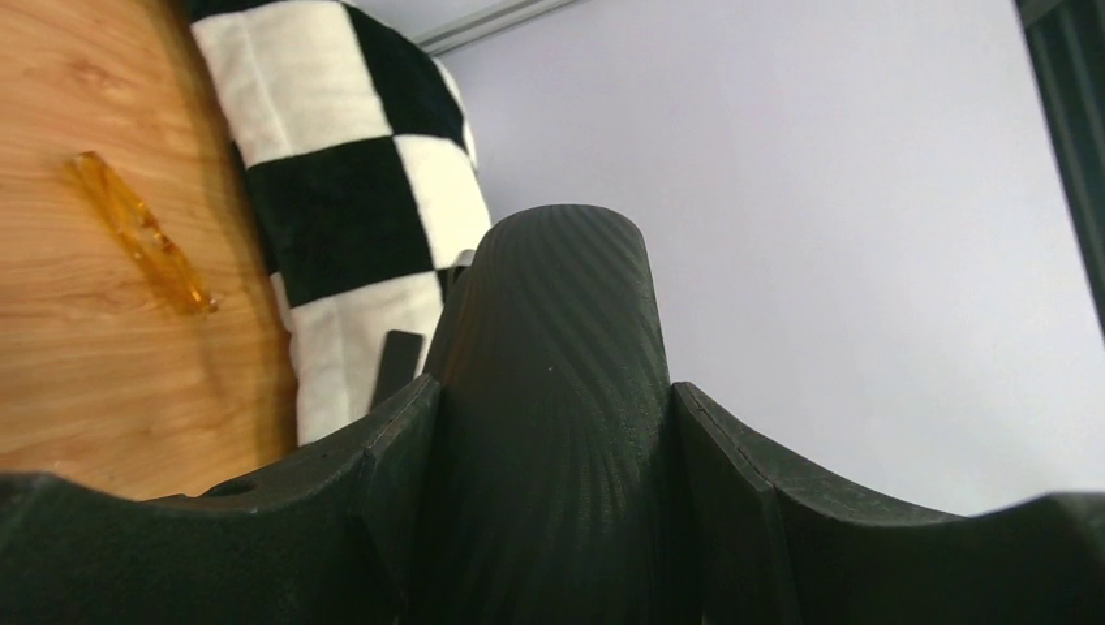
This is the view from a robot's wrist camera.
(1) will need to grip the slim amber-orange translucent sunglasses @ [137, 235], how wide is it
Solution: 3.1 cm
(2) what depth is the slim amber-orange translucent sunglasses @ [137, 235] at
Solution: 43.5 cm
